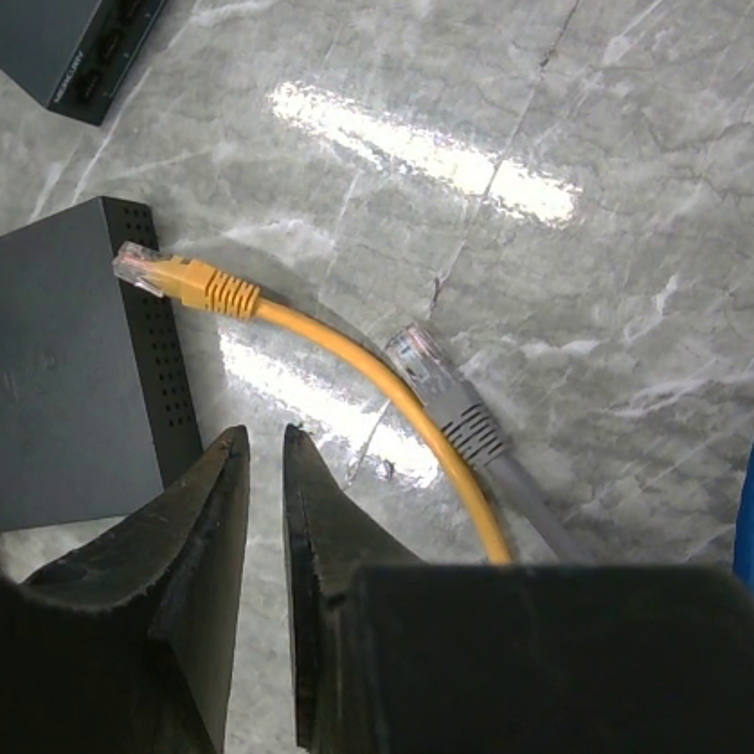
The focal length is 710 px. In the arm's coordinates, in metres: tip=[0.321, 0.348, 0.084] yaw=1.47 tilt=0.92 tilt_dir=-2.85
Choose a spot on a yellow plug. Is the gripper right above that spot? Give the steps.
Yellow plug: at (193, 281)
Spot straight below the gripper: (378, 410)
Offset right in the picture ≈ -0.046 m
Offset up in the picture ≈ 0.038 m
Picture right, in the arm's axes = (cos(yaw), sin(yaw)) = (cos(1.47), sin(1.47)) = (0.101, 0.995)
Picture up, in the arm's axes = (-sin(yaw), cos(yaw)) = (-0.995, 0.101)
Move = offset right × picture right + offset up × picture up = -0.046 × (0.101, 0.995) + 0.038 × (-0.995, 0.101) = (-0.042, -0.042) m
Target = tip + move = (0.321, 0.348) + (-0.042, -0.042) = (0.279, 0.306) m
Distance to move = √((-0.042)² + (-0.042)²) = 0.059 m
Lined up (within 0.02 m)? 0.059 ≥ 0.02, so no
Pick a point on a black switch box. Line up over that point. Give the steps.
Black switch box: at (6, 380)
Spot straight below the gripper: (378, 410)
Offset right in the picture ≈ -0.122 m
Offset up in the picture ≈ 0.007 m
Picture right, in the arm's axes = (cos(yaw), sin(yaw)) = (cos(1.47), sin(1.47)) = (0.101, 0.995)
Picture up, in the arm's axes = (-sin(yaw), cos(yaw)) = (-0.995, 0.101)
Move = offset right × picture right + offset up × picture up = -0.122 × (0.101, 0.995) + 0.007 × (-0.995, 0.101) = (-0.019, -0.121) m
Target = tip + move = (0.321, 0.348) + (-0.019, -0.121) = (0.302, 0.227) m
Distance to move = √((-0.019)² + (-0.121)²) = 0.122 m
Lined up before moving (within 0.02 m)? 0.122 ≥ 0.02, so no
